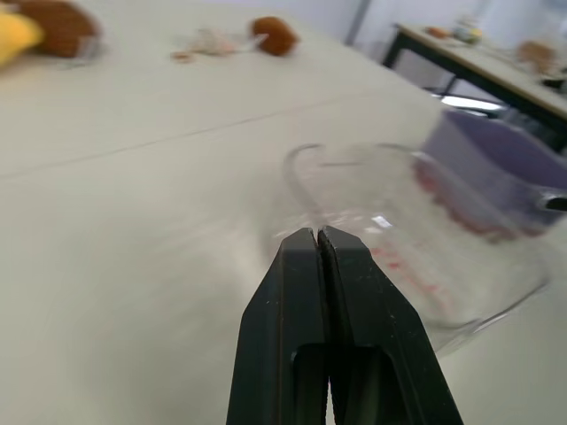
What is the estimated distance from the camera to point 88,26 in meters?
0.367

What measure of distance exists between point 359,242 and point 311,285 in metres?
0.019

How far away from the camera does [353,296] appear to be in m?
0.065

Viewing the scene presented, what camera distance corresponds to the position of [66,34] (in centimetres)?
35.4

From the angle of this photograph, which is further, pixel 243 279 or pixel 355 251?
pixel 243 279

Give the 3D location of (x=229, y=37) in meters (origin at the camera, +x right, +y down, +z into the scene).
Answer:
(-0.090, -0.282, 0.559)

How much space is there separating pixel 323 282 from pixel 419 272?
9.66 inches

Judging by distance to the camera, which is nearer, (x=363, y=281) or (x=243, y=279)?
(x=363, y=281)

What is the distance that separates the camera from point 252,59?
52.5 cm

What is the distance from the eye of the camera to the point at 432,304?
26.5 centimetres

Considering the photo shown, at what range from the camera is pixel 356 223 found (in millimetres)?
306

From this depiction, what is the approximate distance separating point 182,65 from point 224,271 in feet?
1.057

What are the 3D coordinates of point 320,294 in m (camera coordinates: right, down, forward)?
(0.007, 0.016, 0.066)

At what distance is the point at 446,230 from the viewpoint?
1.133ft

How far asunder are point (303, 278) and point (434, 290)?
9.60 inches

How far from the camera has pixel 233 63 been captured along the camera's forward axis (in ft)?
1.611

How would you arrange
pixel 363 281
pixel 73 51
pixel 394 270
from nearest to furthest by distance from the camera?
1. pixel 363 281
2. pixel 394 270
3. pixel 73 51
